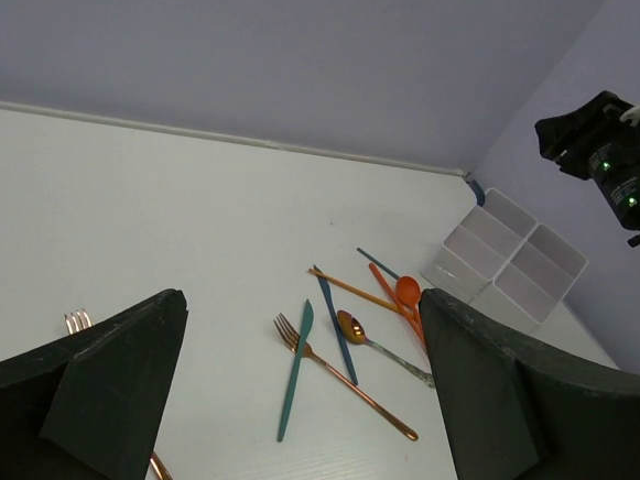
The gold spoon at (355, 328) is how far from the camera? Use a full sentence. The gold spoon at (355, 328) sits 54.8 cm from the camera.
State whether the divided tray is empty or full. It looks empty.
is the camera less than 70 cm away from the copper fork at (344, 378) yep
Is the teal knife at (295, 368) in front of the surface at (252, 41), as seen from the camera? yep
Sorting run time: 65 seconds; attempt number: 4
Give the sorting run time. 65 seconds
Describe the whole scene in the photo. Forks, knives, spoons and other slim utensils in copper, teal, blue and orange tones lie scattered on a white table. A pale divided tray sits at the right near a plain wall, with a dark mechanical device at the upper right. Two black gripper fingers reach in from the bottom corners.
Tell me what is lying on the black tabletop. The tabletop is white, not black; cutlery is lying on it.
